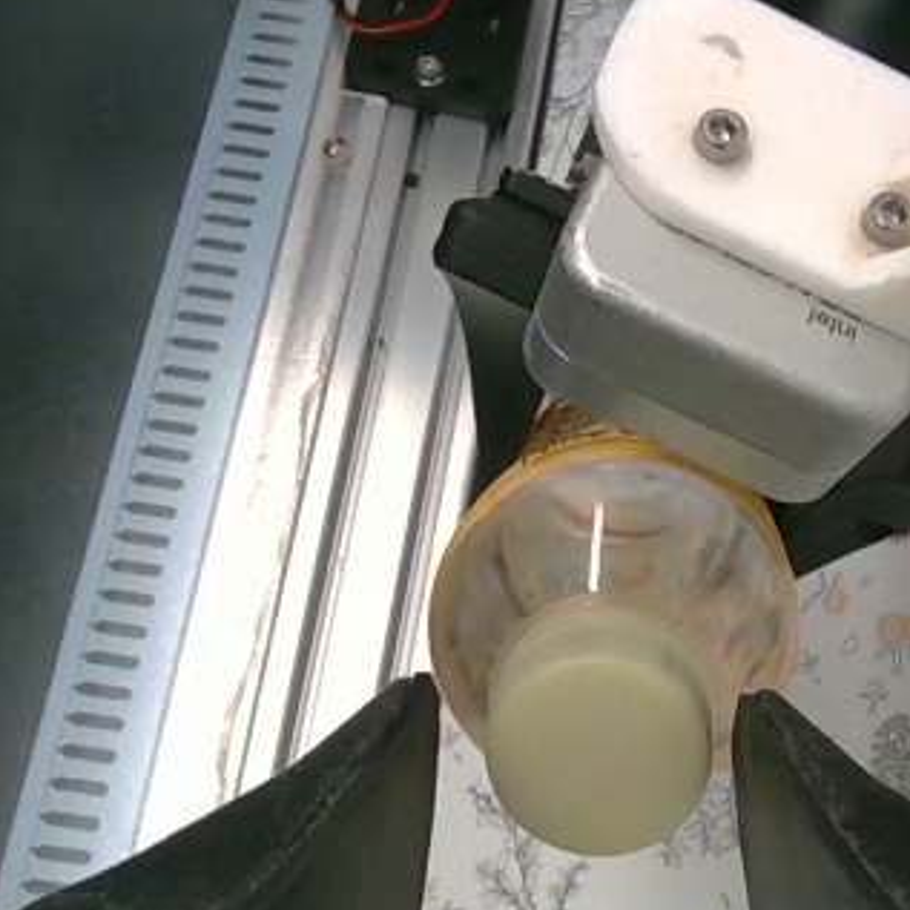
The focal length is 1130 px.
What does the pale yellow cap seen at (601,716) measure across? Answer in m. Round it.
About 0.03 meters across.
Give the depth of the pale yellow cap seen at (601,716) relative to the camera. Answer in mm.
Roughly 147 millimeters.
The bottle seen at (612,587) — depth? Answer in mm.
169 millimeters or so.
